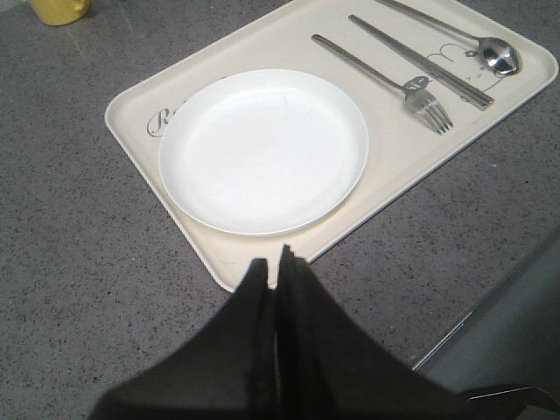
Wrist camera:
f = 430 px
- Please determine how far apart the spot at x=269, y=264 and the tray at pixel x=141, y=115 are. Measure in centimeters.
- 21.4 centimeters
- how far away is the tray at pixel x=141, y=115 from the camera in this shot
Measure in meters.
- 0.434 meters
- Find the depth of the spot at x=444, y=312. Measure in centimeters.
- 30.0 centimeters
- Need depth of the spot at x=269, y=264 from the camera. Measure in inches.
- 13.0 inches
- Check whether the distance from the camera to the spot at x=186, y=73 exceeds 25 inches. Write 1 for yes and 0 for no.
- 0
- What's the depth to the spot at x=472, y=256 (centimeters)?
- 32.0 centimeters
